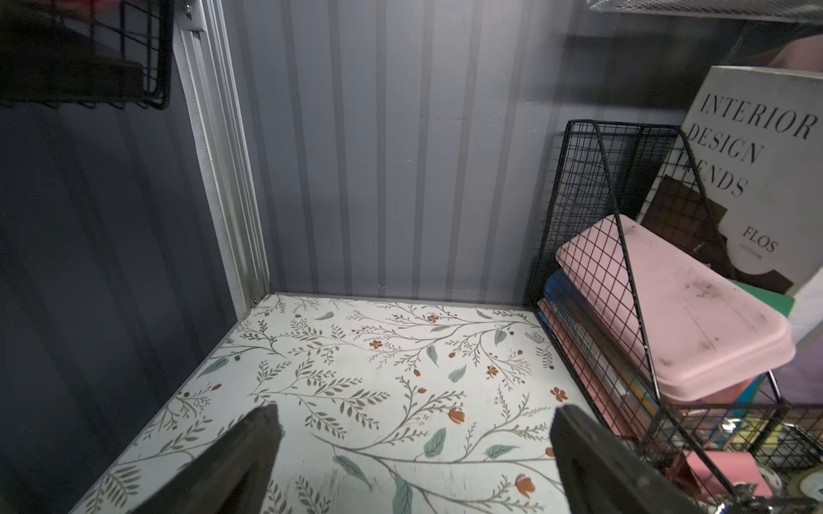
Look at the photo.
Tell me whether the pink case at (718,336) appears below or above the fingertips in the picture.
above
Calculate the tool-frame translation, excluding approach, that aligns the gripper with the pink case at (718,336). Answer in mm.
right by 225 mm, down by 55 mm
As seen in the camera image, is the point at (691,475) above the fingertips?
no
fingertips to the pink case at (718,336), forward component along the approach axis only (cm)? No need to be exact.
10 cm
